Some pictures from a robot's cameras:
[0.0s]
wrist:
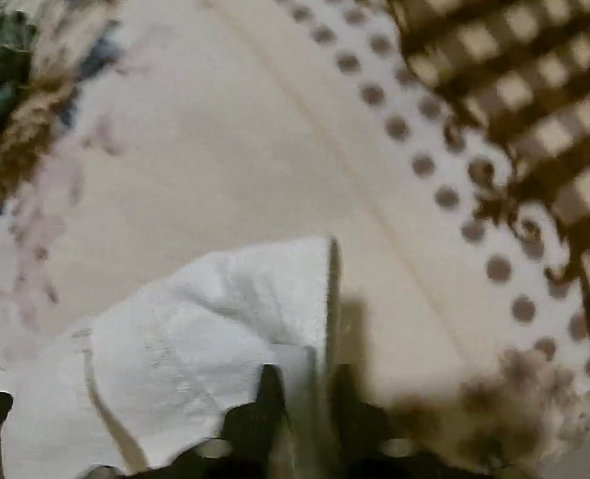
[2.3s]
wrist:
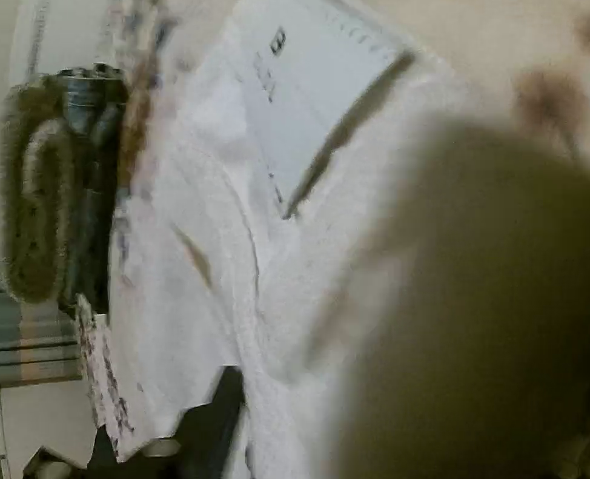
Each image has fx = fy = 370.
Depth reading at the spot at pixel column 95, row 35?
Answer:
140.3 cm
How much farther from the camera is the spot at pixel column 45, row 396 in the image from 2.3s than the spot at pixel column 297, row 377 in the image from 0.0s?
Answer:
137.5 cm
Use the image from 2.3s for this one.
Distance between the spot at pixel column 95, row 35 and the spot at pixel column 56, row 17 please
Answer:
23.9 cm
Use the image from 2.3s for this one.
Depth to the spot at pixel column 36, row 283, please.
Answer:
47.9 cm
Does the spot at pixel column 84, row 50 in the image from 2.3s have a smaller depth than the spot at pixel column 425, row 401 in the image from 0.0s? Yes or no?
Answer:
no
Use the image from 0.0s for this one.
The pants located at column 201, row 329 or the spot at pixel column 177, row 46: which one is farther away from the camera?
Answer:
the spot at pixel column 177, row 46
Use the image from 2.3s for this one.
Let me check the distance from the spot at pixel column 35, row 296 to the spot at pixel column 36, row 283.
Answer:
2.6 cm
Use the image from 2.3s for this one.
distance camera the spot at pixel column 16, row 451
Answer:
125.8 cm
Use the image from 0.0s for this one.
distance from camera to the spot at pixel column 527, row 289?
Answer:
14.6 cm
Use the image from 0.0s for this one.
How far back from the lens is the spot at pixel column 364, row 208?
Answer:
17.3 cm
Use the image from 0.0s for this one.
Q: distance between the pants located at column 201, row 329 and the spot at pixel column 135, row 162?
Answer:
13.3 cm
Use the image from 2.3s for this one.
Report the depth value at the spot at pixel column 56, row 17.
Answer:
126.8 cm
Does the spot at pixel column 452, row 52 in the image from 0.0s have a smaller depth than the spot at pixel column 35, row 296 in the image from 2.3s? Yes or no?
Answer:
yes
